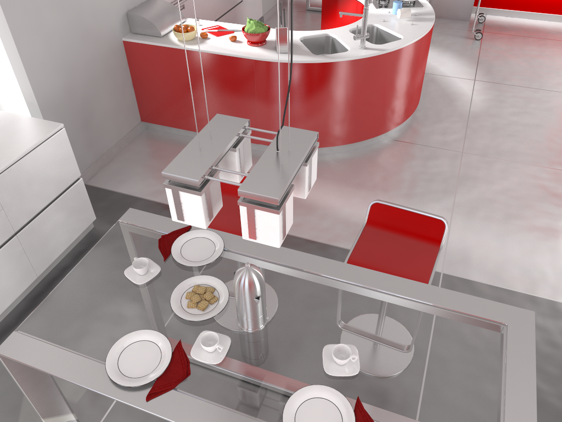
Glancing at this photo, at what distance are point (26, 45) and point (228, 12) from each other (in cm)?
303

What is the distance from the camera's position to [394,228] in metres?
2.43

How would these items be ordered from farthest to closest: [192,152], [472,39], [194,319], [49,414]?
[472,39] > [49,414] > [194,319] > [192,152]

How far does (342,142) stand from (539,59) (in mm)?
3172

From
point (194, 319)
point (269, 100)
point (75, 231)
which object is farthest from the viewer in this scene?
point (269, 100)

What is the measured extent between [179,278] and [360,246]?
92cm

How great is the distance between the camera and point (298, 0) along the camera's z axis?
7.46 m

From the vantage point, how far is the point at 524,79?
5.33 m

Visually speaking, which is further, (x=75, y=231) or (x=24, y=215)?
(x=75, y=231)

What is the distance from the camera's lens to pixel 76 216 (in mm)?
3324

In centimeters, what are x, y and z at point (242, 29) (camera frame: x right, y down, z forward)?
(-30, -144, 389)

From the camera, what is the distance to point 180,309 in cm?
176

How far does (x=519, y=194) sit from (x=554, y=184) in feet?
1.14

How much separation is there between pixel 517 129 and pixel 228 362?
399 cm

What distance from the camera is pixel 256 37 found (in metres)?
3.81

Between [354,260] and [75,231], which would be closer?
[354,260]

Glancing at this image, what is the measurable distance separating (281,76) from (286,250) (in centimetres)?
217

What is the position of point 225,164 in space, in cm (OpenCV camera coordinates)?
(-15, -13, 135)

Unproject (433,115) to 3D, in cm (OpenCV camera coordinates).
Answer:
(149, -94, 477)

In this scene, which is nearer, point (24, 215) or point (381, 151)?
point (24, 215)

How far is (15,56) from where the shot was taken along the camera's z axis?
319cm

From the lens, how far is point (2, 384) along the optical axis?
2.64m

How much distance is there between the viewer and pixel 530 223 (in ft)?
11.7
